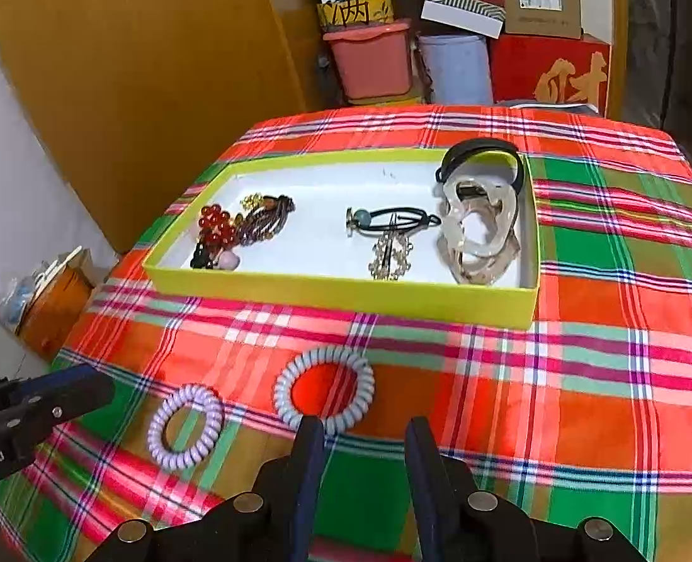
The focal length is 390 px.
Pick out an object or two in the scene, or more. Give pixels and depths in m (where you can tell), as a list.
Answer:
- yellow-green tray (338,290): 0.224 m
- wooden wardrobe (131,67): 0.716 m
- charm (396,218): 0.289 m
- plaid-covered table (646,413): 0.147 m
- purple spiral hair tie (184,425)
- dark bead bracelet (270,218)

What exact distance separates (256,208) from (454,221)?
19.4 centimetres

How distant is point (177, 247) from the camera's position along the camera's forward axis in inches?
12.37

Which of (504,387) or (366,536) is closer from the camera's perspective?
(366,536)

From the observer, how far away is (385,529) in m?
0.145

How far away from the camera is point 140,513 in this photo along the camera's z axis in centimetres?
16.9

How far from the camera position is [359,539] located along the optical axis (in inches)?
5.65

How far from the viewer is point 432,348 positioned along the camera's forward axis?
0.206 m

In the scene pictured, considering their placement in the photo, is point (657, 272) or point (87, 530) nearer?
point (87, 530)

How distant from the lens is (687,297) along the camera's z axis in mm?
184

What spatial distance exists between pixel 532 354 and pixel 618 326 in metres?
0.061

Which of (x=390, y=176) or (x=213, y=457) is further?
(x=390, y=176)

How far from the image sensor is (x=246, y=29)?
2.183ft

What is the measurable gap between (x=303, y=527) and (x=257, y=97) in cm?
87.5

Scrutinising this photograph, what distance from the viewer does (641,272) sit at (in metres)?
0.208

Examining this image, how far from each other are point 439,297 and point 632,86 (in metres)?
1.790

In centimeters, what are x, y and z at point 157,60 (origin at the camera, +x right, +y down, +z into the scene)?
(-42.8, -52.0, 70.8)

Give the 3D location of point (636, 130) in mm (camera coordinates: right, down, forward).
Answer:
(339, -195, 342)
